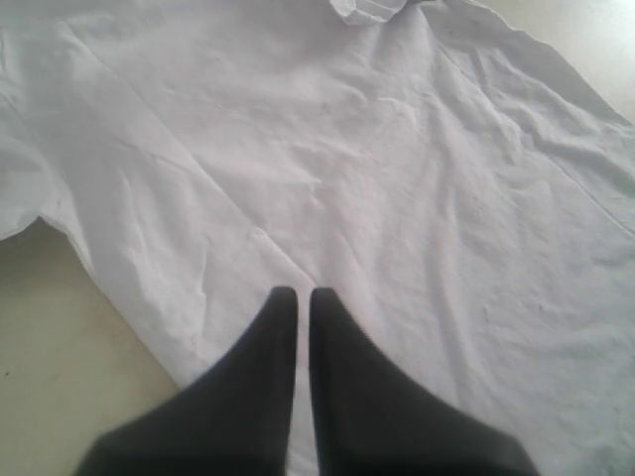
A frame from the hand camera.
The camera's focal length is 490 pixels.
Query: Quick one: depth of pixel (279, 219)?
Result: about 360 millimeters
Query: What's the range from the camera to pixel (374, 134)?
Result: about 408 millimeters
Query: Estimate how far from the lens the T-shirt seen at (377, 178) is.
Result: about 393 millimeters
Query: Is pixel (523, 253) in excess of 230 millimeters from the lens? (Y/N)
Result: Y
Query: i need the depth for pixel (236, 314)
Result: about 327 millimeters
